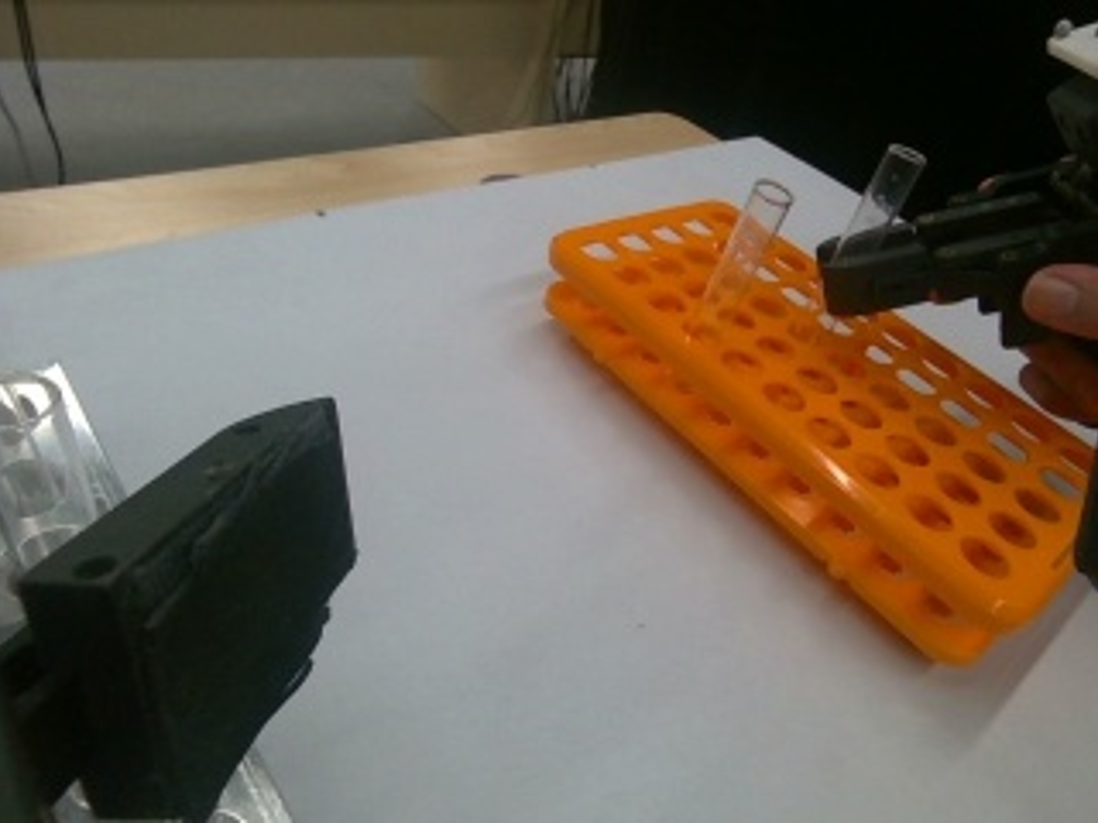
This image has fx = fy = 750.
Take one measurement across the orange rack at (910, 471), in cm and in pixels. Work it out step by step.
True size ~ 24.1 cm
Opposite edges: (617, 220), (1054, 590)
Size in pixels = sqrt((1054 - 617)**2 + (590 - 220)**2) = 573 px
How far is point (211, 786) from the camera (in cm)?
6.5
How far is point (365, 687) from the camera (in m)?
0.215
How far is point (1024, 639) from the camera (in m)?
0.289
